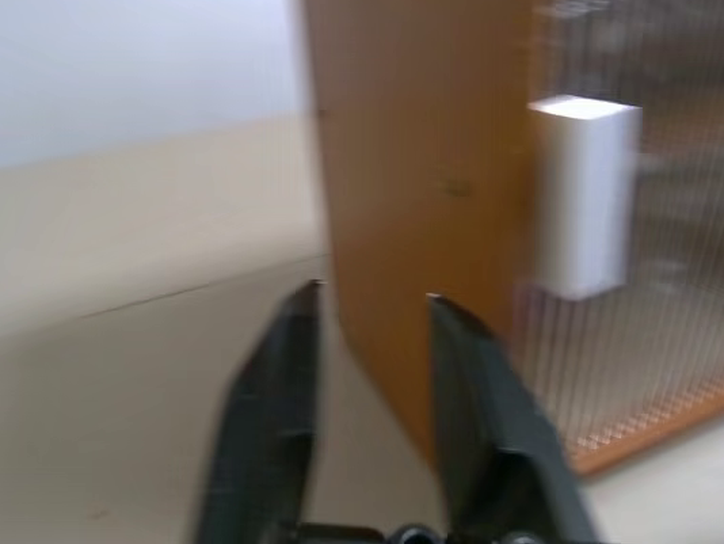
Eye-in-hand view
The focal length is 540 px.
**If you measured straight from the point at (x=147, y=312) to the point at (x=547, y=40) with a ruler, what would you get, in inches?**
Just about 11.6 in.

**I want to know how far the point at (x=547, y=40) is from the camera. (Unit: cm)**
It's about 11.5 cm away.

